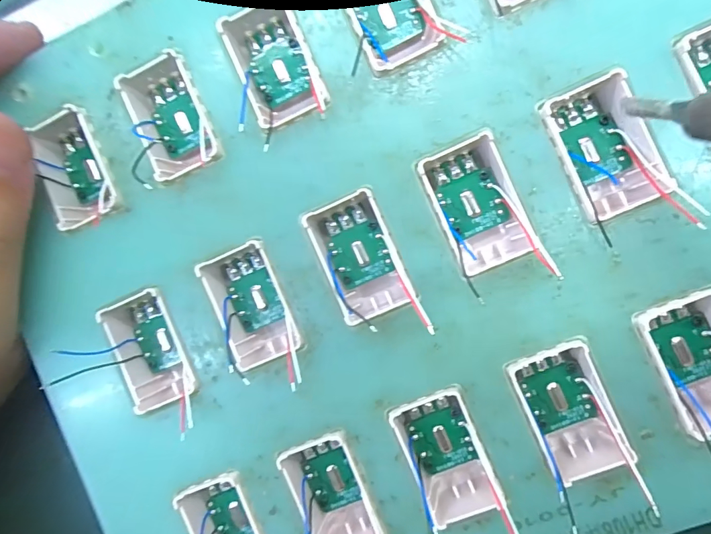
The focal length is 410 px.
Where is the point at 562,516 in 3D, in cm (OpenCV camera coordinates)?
(5.1, 6.1, 10.1)

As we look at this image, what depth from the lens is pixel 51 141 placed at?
4.75 inches

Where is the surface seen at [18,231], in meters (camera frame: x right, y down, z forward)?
(-0.089, -0.009, 0.109)

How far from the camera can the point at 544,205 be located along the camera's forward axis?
0.326 ft

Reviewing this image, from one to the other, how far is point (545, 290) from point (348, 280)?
0.050m

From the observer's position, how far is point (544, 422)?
108 millimetres

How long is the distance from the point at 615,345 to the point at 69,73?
16.0cm

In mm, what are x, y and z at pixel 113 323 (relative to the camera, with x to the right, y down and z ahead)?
(-69, 16, 117)

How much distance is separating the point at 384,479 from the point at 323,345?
3.8 cm

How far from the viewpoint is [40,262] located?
0.113 meters

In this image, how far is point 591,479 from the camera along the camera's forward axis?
0.326ft

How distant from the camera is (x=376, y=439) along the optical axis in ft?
0.352

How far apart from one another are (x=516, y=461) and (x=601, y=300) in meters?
0.045

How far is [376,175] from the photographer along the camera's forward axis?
105 millimetres

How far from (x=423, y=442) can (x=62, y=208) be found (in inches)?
4.77

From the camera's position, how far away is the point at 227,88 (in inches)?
4.29

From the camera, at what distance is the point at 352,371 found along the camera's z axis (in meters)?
0.107

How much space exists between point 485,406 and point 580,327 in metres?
0.030
